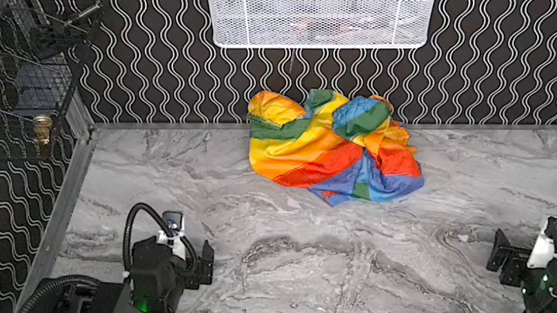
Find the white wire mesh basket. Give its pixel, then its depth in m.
(318, 6), 0.616 m
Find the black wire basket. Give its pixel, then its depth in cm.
(3, 98), 94.1 cm
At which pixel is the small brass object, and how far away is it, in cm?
(43, 123), 82.9 cm
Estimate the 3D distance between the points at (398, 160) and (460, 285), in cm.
27.1
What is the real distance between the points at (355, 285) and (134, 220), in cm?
44.0
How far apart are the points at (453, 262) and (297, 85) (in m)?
0.52
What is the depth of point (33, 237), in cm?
104.2
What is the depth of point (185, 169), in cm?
114.8
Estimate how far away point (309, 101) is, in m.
1.20
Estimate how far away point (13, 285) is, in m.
0.98
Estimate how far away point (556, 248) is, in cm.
90.3
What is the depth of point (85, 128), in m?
1.24
